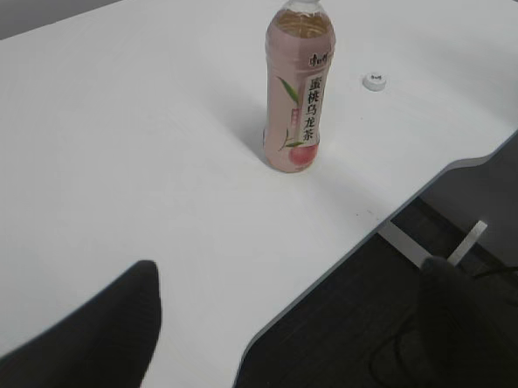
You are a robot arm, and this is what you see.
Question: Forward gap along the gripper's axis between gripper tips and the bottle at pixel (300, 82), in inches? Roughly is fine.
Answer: Roughly 11 in.

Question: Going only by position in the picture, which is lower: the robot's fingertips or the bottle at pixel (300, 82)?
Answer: The robot's fingertips are lower in the picture.

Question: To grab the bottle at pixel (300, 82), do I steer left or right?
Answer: I'm going with right.

